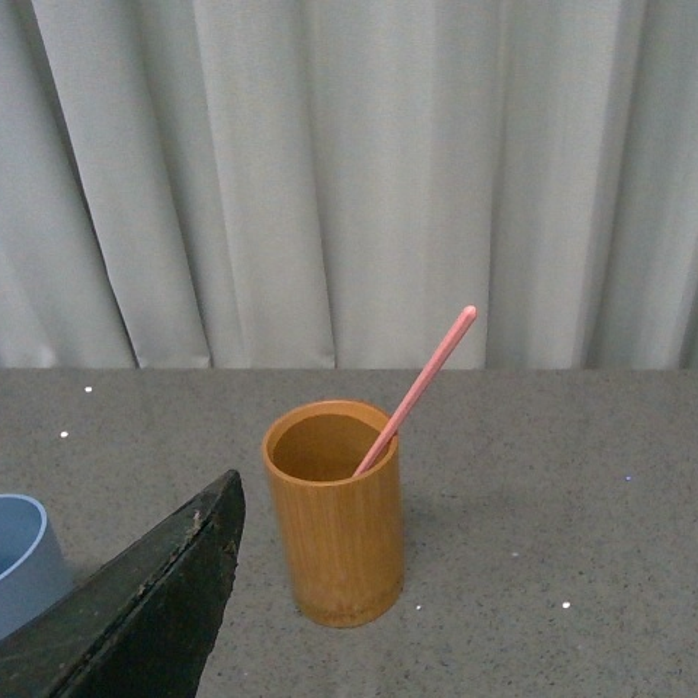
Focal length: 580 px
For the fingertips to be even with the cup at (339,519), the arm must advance 16.1 centimetres.
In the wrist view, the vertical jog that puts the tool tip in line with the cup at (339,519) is 17.4 centimetres down.
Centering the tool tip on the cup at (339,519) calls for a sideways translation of 5.5 centimetres left.
